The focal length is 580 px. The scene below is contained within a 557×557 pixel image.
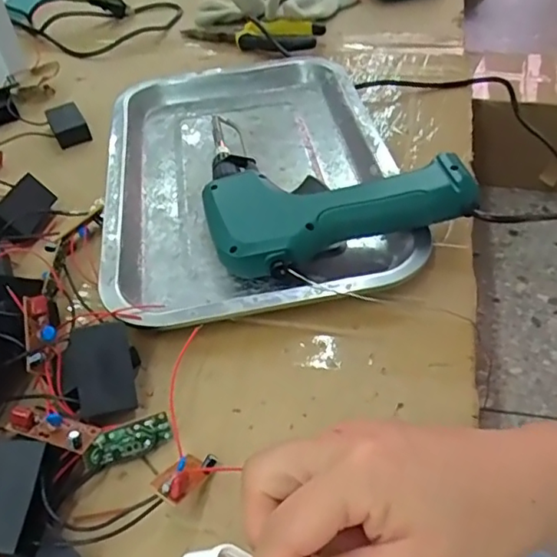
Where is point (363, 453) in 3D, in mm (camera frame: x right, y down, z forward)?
(31, 64, 210)

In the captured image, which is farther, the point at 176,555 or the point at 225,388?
the point at 225,388

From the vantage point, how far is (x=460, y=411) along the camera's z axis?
30.3 cm

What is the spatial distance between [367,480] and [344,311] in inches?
6.13

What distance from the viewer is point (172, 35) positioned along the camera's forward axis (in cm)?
65.9

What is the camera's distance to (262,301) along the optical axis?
1.117 feet

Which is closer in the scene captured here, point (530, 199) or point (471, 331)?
point (471, 331)

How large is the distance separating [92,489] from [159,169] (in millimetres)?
269

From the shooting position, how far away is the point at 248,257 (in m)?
0.359

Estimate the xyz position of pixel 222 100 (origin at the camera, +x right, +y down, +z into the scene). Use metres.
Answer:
(-0.054, -0.172, 0.557)

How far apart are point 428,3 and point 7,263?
1.825 ft

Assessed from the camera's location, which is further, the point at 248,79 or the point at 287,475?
the point at 248,79

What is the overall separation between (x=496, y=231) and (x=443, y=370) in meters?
1.313

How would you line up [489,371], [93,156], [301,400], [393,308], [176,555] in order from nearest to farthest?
[176,555] → [301,400] → [393,308] → [93,156] → [489,371]

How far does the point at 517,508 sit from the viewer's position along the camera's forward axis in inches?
8.19

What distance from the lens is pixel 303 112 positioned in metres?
0.521

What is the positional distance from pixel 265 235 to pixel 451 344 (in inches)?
5.06

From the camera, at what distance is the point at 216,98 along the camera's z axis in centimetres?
55.7

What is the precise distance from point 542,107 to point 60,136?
135.9 centimetres

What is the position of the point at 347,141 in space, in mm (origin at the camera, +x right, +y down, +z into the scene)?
(56, -112, 471)

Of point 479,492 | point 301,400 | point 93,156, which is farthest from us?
point 93,156

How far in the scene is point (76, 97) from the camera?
57.5cm

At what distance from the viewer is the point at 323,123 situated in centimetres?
50.6
